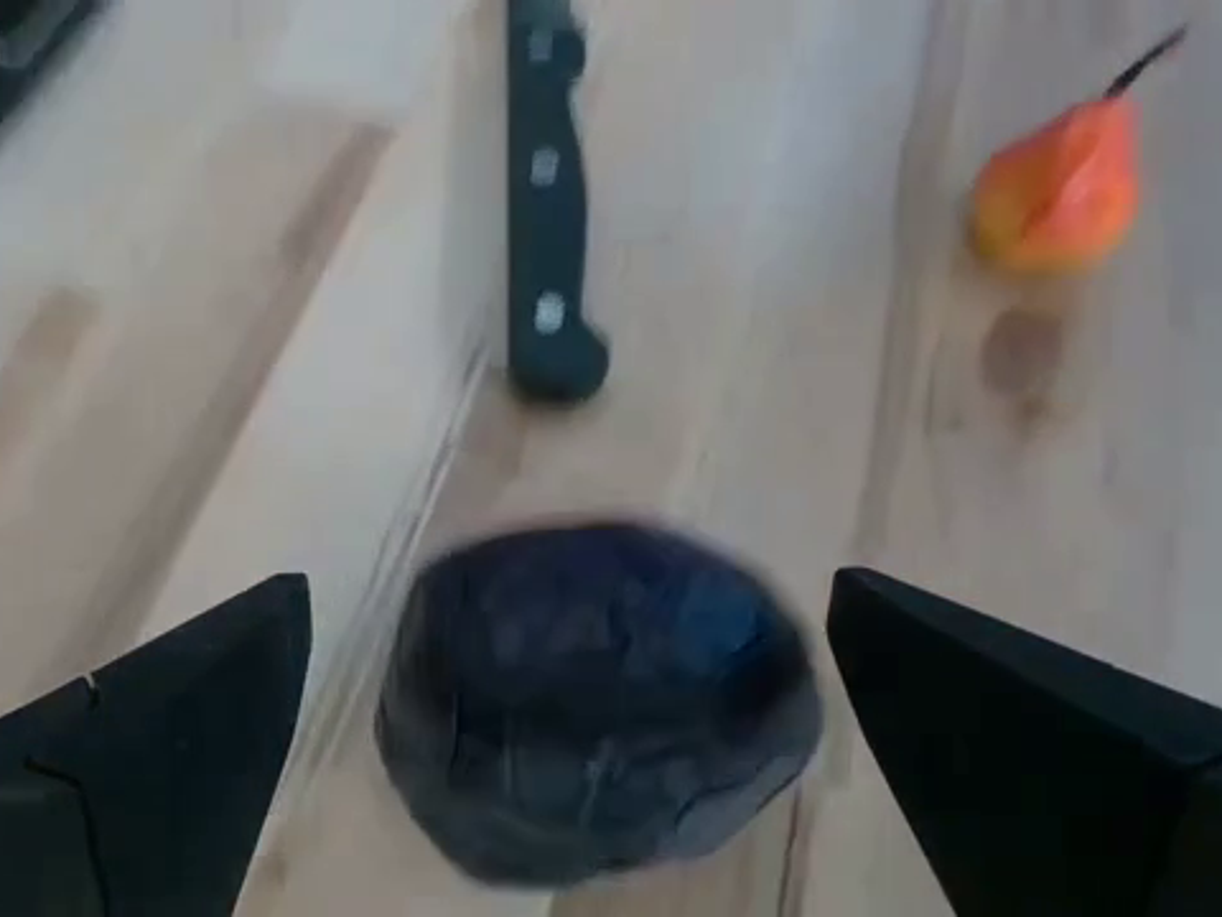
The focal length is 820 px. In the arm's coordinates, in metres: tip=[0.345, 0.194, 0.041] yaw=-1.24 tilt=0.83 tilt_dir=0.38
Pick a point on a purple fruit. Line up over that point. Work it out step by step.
Purple fruit: pixel (594, 694)
Spot straight below the gripper: (587, 599)
Offset right in the picture ≈ 0.001 m
Offset up in the picture ≈ -0.014 m
Picture right, in the arm's axes = (cos(yaw), sin(yaw)) = (cos(-1.24), sin(-1.24)) = (0.325, -0.946)
Picture up, in the arm's axes = (-sin(yaw), cos(yaw)) = (0.946, 0.325)
Move = offset right * picture right + offset up * picture up = 0.001 * (0.325, -0.946) + (-0.014) * (0.946, 0.325) = (-0.013, -0.005) m
Target = tip + move = (0.345, 0.194) + (-0.013, -0.005) = (0.332, 0.189) m
Distance to move = sqrt((-0.013)^2 + (-0.005)^2) = 0.014 m
Lined up already (within 0.02 m)? 0.014 < 0.02, so yes
